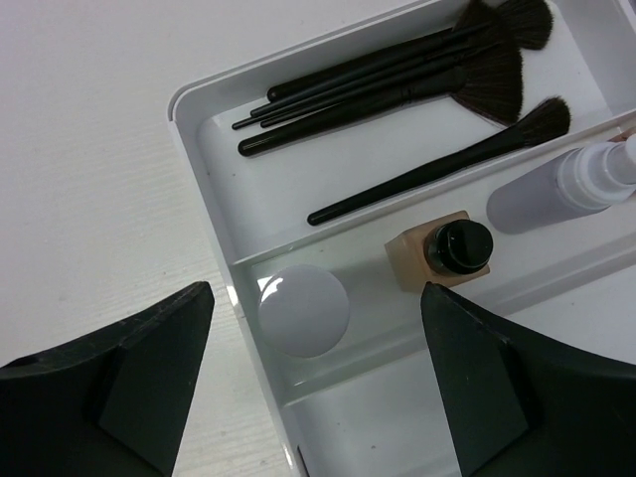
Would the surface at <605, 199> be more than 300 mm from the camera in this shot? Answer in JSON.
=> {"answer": false}
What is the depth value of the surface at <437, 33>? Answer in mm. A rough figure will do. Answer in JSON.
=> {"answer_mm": 244}
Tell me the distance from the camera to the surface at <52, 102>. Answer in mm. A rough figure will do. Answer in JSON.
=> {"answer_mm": 262}
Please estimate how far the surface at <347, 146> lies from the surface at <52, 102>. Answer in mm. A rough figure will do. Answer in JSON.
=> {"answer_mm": 202}
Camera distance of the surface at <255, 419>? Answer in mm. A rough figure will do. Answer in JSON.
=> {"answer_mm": 235}
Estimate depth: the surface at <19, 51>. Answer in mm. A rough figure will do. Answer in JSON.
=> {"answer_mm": 268}
